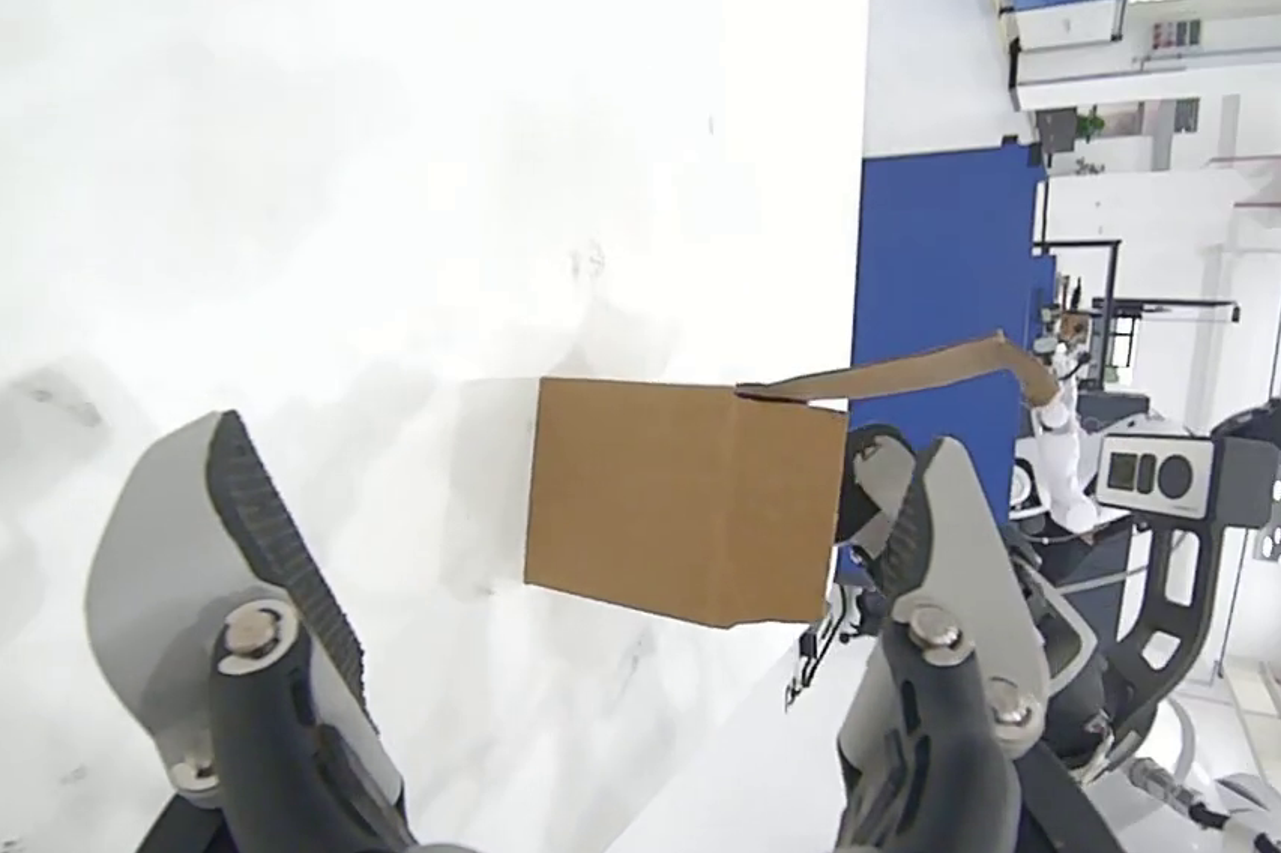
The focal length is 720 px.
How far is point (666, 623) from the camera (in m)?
0.388
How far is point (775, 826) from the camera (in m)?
3.014
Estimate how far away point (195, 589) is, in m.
0.077
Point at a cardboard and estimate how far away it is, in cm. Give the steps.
Position in the image: (675, 500)
Opposite edges: (761, 385), (782, 620)
Span in the image = √((782 - 761)² + (620 - 385)²) = 236 px
Real span ≈ 8.3 cm
Distance = focal length · real span / span in the image = 720 · 8.3 / 236 = 25.3 cm
